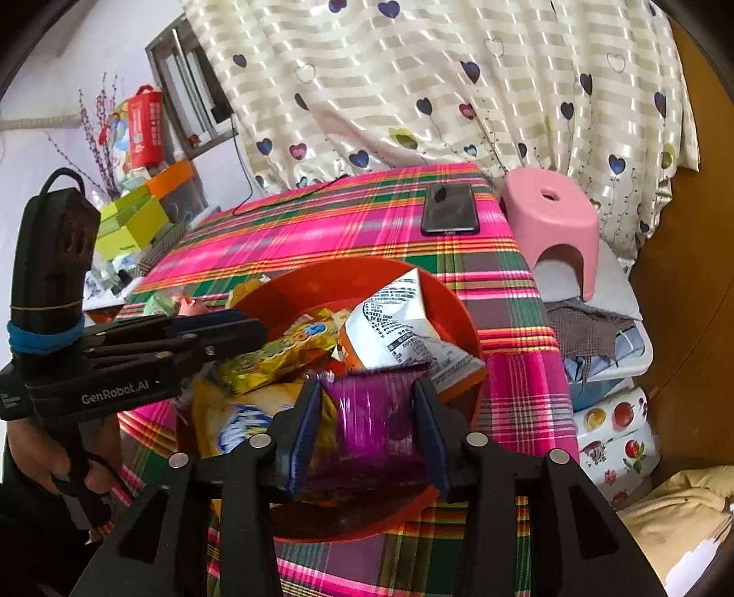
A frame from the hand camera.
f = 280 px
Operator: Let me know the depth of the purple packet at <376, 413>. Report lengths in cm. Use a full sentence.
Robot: The estimated depth of the purple packet at <376, 413> from the camera is 10.0 cm.
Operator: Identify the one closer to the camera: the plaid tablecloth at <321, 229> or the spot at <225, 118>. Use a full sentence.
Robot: Weighing the plaid tablecloth at <321, 229> against the spot at <225, 118> for camera distance, the nearer is the plaid tablecloth at <321, 229>.
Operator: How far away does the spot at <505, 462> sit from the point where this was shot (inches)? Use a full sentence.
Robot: From the viewpoint of this photo, the spot at <505, 462> is 2.5 in away.
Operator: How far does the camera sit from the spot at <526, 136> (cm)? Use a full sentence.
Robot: The spot at <526, 136> has a depth from the camera of 49.7 cm.
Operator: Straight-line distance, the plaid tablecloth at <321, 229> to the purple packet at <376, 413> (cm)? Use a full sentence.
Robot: The distance from the plaid tablecloth at <321, 229> to the purple packet at <376, 413> is 37.1 cm.
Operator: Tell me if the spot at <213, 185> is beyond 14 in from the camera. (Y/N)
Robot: Y
